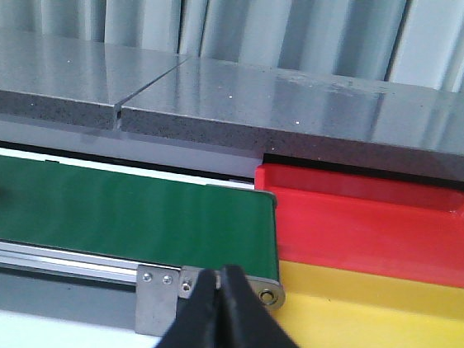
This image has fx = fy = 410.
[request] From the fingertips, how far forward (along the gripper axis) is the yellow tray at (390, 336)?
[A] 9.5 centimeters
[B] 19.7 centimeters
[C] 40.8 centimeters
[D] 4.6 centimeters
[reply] B
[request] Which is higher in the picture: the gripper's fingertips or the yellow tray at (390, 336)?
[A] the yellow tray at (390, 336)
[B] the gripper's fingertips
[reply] B
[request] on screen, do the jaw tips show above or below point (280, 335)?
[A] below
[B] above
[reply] B
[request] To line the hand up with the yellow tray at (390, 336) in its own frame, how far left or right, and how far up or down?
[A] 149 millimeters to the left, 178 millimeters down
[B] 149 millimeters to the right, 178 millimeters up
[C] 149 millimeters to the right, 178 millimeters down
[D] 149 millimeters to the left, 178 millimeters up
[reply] C
